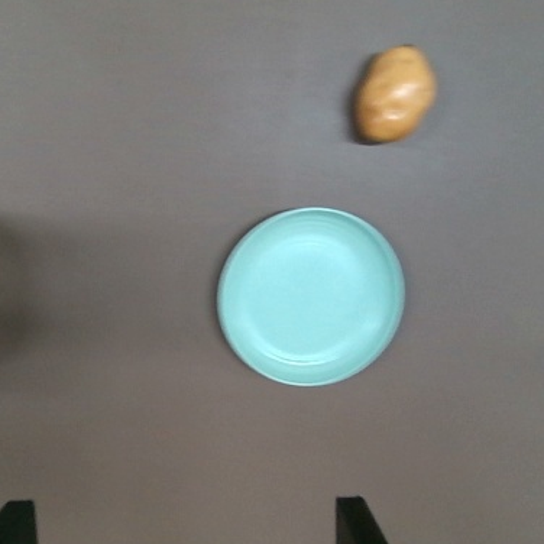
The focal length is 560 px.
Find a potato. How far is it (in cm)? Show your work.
Pixel: (395, 97)
Endpoints: (372, 139), (419, 51)
Size in the image = sqrt((419 - 372)^2 + (139 - 51)^2) = 100 px
Physical size ≈ 9.1 cm
Depth = focal length * physical size / size in the image = 560 * 9.1 / 100 = 51.0 cm
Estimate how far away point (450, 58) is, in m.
0.570
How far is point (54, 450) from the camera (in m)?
0.661
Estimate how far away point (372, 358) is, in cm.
62.1
